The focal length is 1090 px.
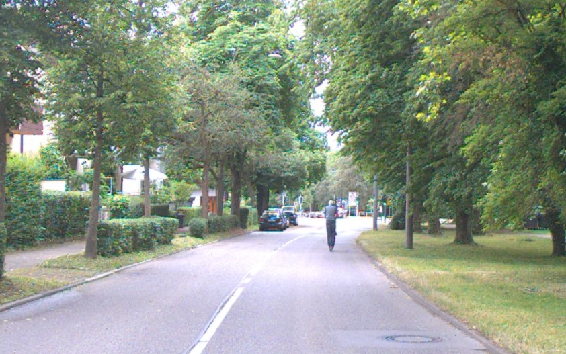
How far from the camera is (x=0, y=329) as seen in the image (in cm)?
1418

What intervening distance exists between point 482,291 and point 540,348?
7.92 m

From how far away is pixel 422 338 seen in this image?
13.0 meters

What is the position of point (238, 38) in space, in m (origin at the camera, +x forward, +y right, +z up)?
(67.24, -2.75, 8.12)

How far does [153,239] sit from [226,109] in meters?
19.0

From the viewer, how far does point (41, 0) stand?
21.8 meters

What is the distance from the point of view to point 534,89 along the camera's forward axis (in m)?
21.8

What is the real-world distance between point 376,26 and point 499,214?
17139mm

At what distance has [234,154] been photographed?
65.3 meters

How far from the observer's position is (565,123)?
72.1 ft

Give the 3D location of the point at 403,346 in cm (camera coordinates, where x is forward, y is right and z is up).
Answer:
(1233, 138, -184)

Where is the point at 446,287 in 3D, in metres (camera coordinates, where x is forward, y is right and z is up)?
(19.36, 2.94, -1.90)

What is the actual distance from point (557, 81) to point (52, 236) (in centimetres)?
2056

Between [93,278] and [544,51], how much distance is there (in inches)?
422

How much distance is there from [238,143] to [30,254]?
28.4 meters

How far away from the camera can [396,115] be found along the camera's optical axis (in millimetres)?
33747

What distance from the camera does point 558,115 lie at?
21.7 metres

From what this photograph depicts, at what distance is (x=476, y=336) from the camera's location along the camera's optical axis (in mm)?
13199
